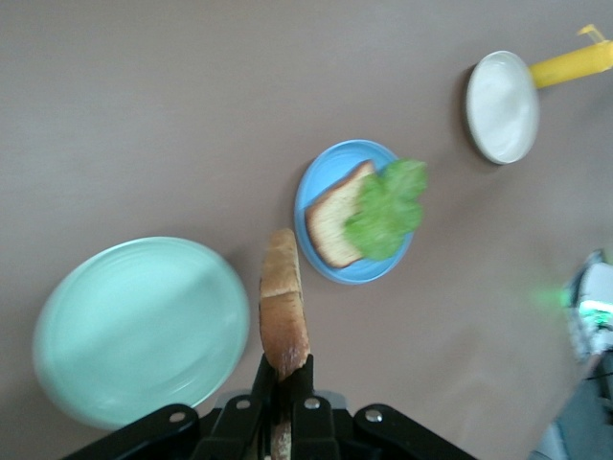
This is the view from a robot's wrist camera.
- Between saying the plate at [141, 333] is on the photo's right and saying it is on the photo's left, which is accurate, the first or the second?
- the second
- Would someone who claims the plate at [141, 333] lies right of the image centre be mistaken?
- yes
